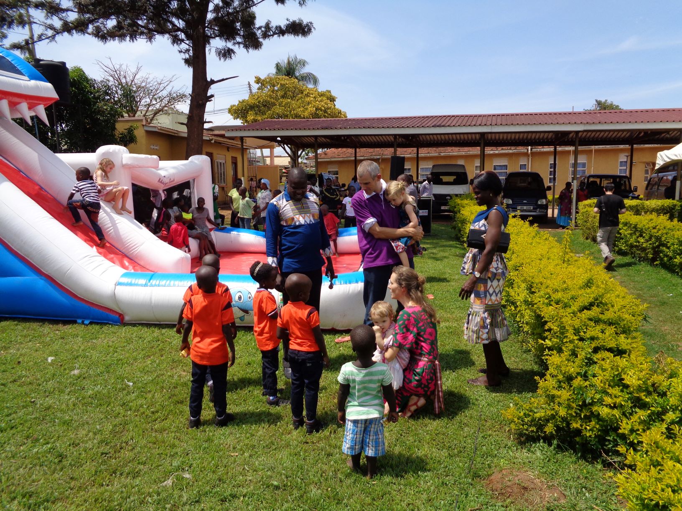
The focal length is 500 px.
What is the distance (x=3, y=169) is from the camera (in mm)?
7289

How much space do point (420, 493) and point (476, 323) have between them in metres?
1.57

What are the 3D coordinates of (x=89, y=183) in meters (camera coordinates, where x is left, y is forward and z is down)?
(3.64, 7.28, -1.05)

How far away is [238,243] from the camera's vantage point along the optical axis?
35.6ft

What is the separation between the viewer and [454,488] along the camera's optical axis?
2938 millimetres

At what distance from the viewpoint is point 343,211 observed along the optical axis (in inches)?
563

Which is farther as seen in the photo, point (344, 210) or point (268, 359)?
point (344, 210)

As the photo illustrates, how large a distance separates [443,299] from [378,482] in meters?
4.54

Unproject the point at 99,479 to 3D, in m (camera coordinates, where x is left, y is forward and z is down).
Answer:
(1.46, 3.03, 1.35)

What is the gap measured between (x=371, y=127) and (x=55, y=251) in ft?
40.1

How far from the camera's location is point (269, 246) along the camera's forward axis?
4.14 m

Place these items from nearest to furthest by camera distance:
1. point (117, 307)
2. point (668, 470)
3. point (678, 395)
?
1. point (668, 470)
2. point (678, 395)
3. point (117, 307)

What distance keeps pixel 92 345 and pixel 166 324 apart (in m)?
0.92

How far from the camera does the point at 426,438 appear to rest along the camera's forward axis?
349cm

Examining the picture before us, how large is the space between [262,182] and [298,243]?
324 inches

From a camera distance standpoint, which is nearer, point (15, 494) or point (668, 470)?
point (668, 470)

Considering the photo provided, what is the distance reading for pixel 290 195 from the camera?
4156mm

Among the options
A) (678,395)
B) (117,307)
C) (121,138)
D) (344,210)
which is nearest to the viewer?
(678,395)

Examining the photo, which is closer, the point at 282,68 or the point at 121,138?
the point at 121,138

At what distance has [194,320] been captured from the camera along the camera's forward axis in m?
3.66

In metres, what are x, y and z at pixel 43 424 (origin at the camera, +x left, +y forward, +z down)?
(2.17, 3.66, 1.24)

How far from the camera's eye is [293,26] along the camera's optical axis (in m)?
15.9

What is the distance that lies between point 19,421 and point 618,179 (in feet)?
65.8
